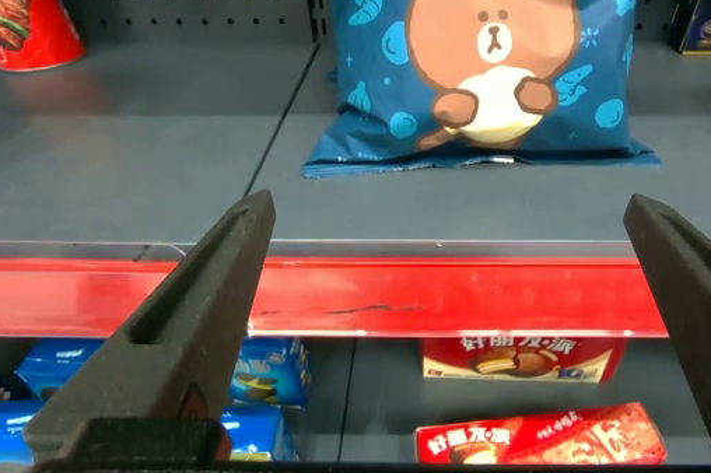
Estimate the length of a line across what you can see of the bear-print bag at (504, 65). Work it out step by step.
Real size ≈ 17.2 cm
Endpoints: (338, 73), (630, 60)
Size in pixels = √((630 - 338)² + (73 - 60)²) = 292 px
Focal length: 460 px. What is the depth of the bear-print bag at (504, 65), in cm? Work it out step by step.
Distance = focal length × real size / size in pixels = 460 × 17.2 / 292 = 27.1 cm
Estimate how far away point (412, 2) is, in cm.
24.8
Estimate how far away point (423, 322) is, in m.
0.244
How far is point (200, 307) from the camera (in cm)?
8.3
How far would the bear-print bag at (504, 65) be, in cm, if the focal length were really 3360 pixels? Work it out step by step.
Distance = focal length × real size / size in pixels = 3360 × 17.2 / 292 = 197.9 cm
